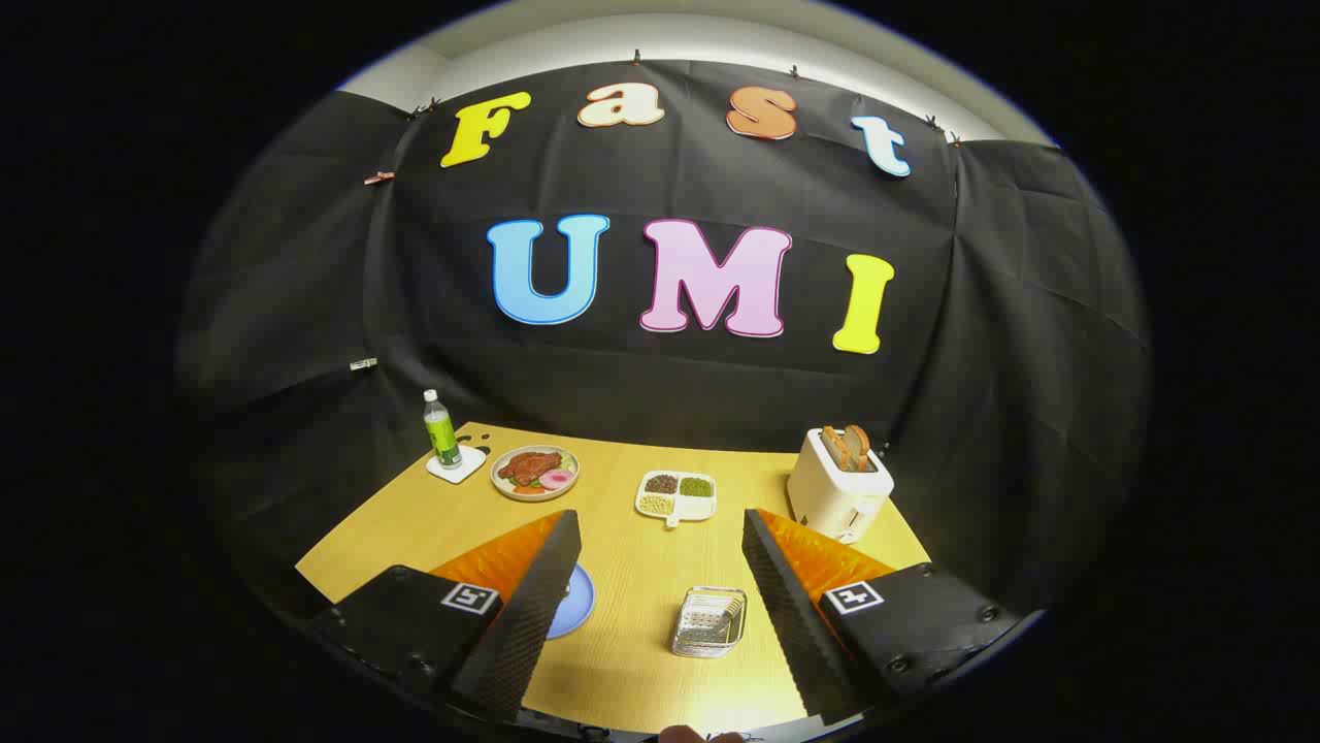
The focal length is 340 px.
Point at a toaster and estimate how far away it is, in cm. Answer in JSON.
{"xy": [836, 498], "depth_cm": 45.0}
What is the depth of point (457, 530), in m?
0.485
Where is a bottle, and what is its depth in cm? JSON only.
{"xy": [437, 416], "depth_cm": 62.8}
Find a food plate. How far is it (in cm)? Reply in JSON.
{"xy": [689, 507], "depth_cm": 60.7}
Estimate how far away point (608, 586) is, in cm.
41.8
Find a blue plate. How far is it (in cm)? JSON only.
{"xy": [574, 607], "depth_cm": 36.4}
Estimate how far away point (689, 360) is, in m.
0.838
